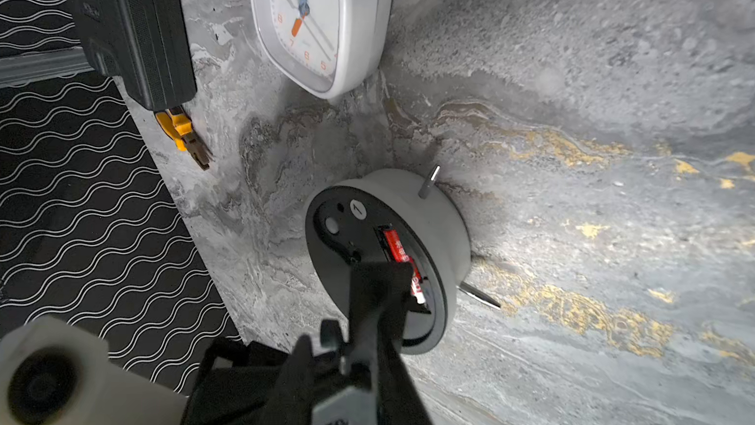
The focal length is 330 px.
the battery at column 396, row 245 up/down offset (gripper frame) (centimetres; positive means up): -3.9
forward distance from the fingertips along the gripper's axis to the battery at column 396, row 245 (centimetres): 9.5
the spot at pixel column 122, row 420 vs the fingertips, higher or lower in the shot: lower
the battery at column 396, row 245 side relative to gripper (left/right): right
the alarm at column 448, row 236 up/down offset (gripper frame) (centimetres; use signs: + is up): -3.5
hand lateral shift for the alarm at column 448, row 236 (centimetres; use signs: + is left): -6.0
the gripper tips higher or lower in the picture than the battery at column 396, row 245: lower
